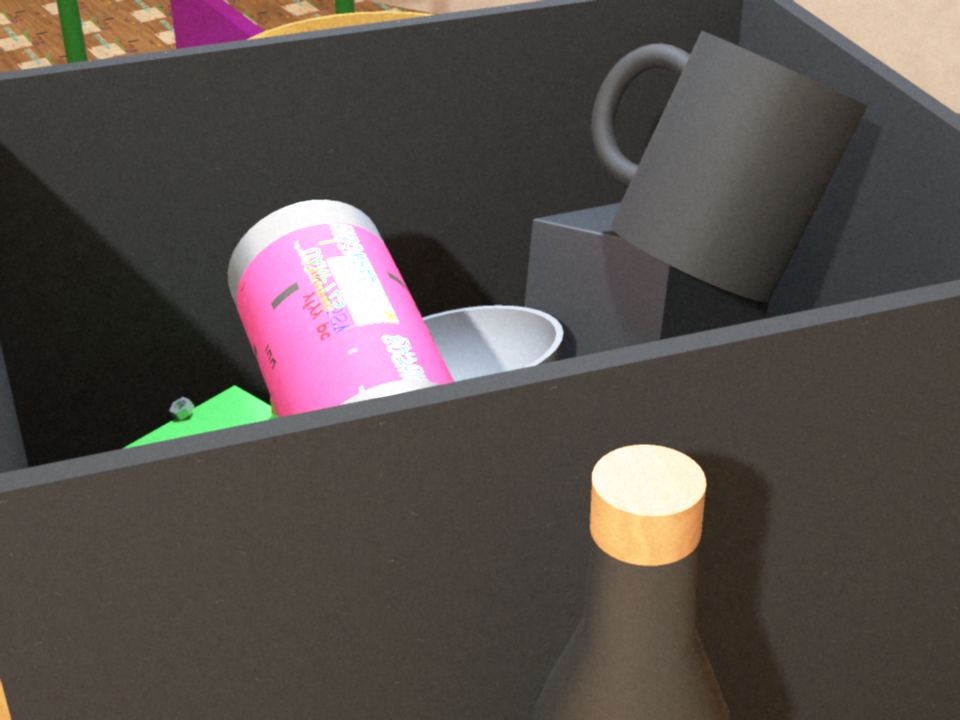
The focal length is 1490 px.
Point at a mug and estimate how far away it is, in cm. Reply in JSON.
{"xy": [725, 161], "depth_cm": 56.7}
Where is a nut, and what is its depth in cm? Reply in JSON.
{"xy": [181, 408], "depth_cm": 70.9}
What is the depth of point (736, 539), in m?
0.518
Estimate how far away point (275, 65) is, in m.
0.681
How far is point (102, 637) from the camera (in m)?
0.448
